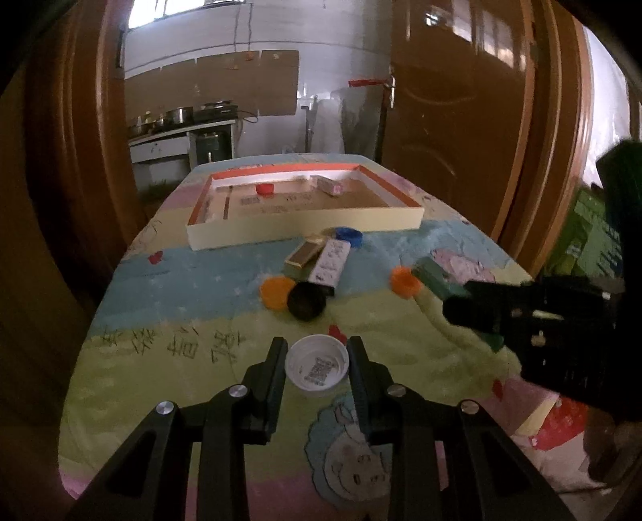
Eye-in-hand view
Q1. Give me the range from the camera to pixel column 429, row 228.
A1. 12.9 in

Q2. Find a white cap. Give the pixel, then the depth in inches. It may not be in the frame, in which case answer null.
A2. column 317, row 365, 4.3 in

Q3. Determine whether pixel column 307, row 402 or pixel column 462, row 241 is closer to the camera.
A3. pixel column 307, row 402

